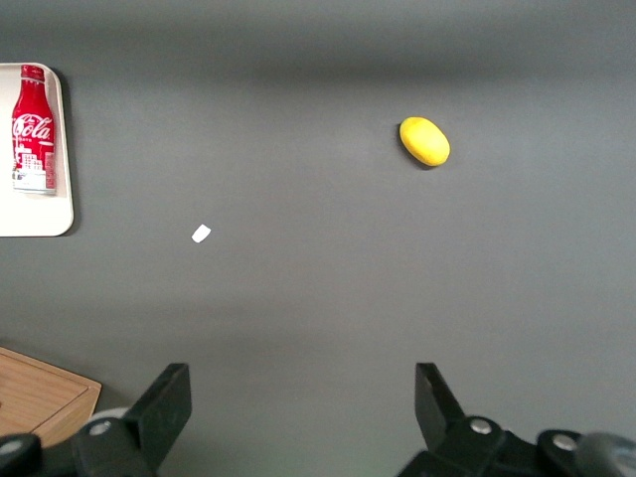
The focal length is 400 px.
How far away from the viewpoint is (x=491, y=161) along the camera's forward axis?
571 mm

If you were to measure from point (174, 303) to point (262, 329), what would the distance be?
0.14 m

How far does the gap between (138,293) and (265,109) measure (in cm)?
32.9

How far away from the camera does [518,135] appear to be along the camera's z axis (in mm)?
568

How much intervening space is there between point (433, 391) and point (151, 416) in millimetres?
83

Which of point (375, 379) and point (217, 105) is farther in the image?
point (375, 379)

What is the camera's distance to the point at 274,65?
1.791 feet

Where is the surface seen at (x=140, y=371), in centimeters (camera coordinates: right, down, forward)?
(-28.5, 21.1, 61.6)

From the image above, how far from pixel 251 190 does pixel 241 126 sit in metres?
0.09

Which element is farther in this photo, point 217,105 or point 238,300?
point 238,300

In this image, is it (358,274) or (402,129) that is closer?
(402,129)

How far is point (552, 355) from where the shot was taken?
630 millimetres

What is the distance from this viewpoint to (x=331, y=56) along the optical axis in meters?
0.55

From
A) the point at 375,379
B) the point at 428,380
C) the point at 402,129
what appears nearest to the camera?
the point at 428,380

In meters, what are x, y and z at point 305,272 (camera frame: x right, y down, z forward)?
(-0.028, 0.056, 0.591)

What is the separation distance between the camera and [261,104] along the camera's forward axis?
0.55 meters

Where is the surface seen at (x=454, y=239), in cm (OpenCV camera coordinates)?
(19.5, 0.7, 58.9)

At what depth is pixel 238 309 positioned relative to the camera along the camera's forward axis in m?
0.60

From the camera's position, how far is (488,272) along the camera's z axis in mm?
600

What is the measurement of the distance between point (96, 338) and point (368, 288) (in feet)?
1.37

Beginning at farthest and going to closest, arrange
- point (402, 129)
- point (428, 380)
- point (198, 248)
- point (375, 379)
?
1. point (375, 379)
2. point (198, 248)
3. point (402, 129)
4. point (428, 380)

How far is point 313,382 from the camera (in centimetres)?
62.2

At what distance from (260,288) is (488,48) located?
47.0 cm
